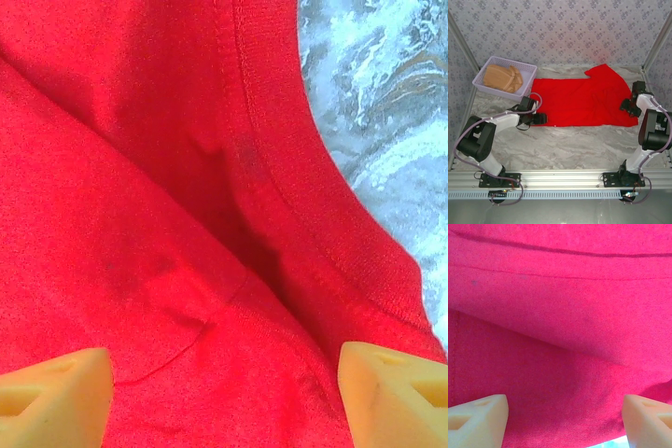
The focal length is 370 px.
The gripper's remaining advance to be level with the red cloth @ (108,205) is 3.5 cm.
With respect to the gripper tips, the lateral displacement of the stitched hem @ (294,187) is 2.1 cm to the right.
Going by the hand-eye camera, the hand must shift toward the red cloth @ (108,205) up.
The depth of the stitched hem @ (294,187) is 11.0 cm.
